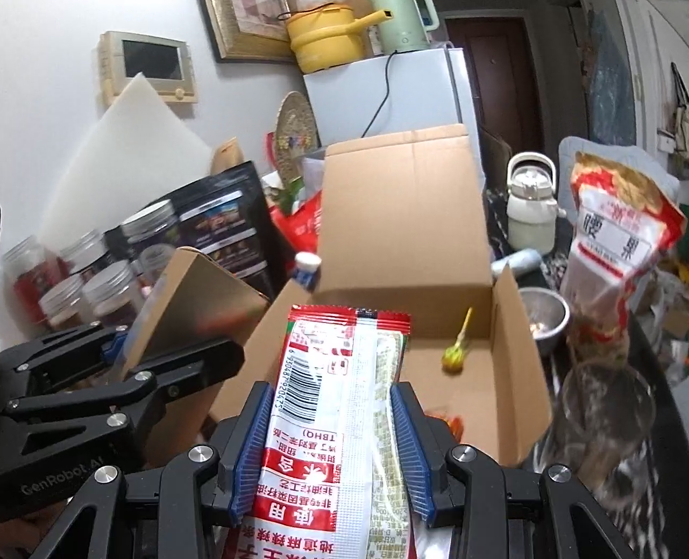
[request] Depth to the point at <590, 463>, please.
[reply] approx. 168 millimeters
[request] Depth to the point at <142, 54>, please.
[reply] approx. 416 millimeters
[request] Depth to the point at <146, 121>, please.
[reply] approx. 452 millimeters
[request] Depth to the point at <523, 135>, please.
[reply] approx. 3095 millimeters
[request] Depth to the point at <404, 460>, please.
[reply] approx. 89 millimeters
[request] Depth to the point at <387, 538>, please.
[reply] approx. 74 millimeters
